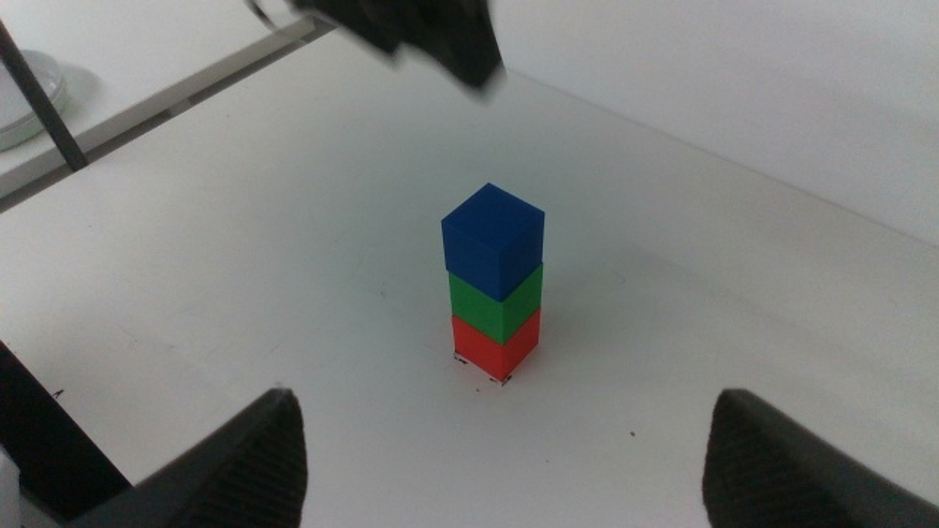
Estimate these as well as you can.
<question>With 0.68 m more along my pointing direction, would I still be short of the green cube at column 496, row 317?</question>
<answer>No</answer>
<question>How long is a straight line from the fingertips to the blue cube at column 493, row 228?</question>
<answer>Around 0.317 m</answer>
